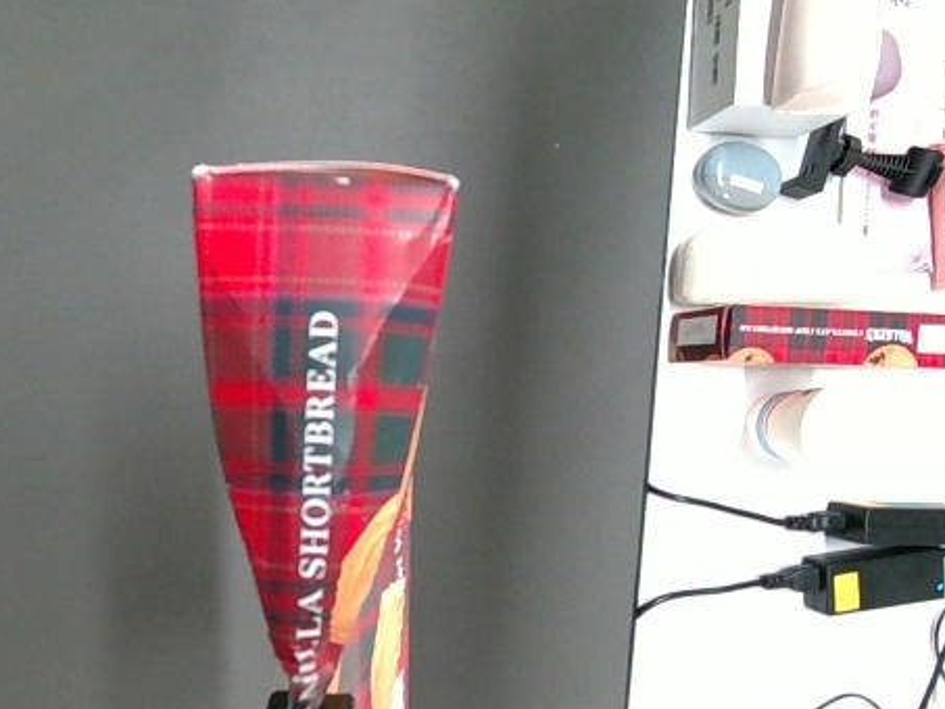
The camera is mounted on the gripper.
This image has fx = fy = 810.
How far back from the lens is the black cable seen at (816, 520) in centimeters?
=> 66.5 cm
